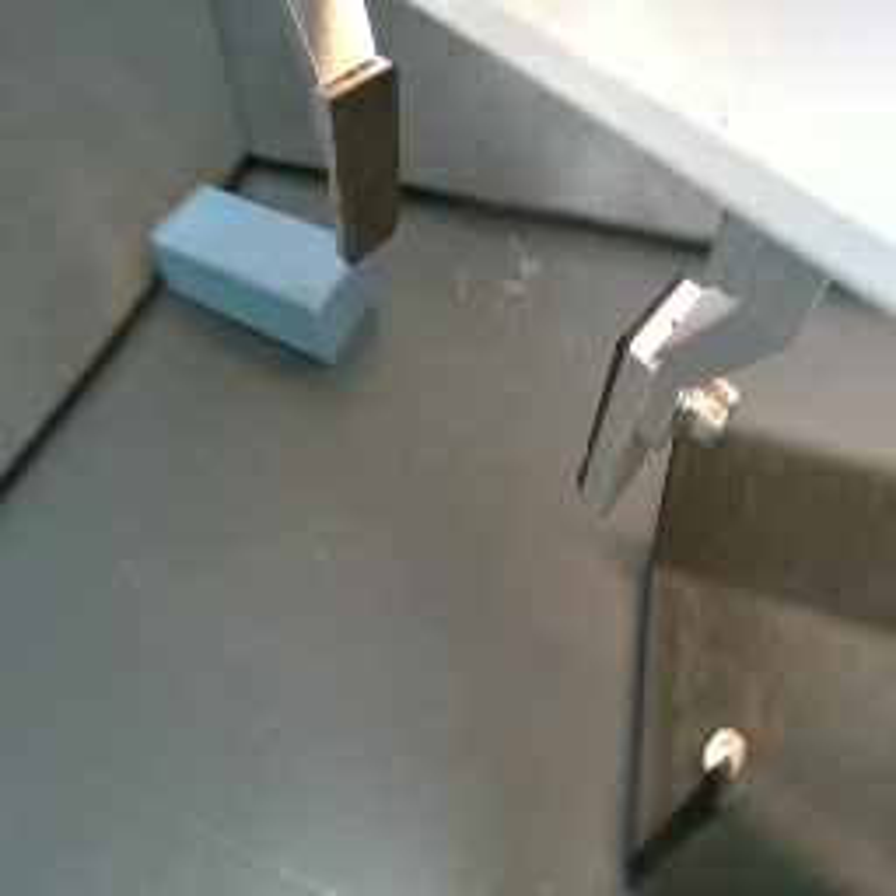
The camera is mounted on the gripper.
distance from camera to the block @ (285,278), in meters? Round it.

0.24 m, roughly.

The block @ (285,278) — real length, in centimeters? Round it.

11 cm.

